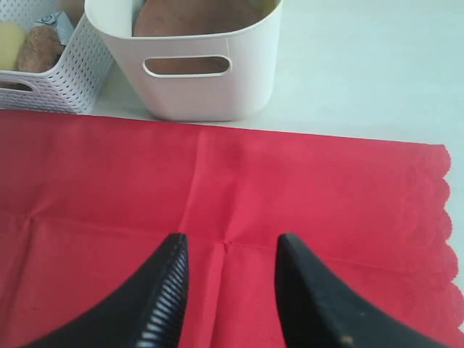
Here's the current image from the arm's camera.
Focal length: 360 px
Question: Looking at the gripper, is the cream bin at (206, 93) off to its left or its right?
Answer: Left

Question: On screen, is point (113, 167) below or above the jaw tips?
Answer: Above

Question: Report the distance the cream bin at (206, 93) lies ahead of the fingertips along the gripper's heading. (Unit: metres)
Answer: 0.263 m

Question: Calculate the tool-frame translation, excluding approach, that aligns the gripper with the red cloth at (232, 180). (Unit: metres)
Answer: 0.003 m right and 0.077 m down

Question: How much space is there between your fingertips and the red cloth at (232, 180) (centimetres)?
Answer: 25.5 cm

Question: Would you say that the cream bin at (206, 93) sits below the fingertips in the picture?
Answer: No

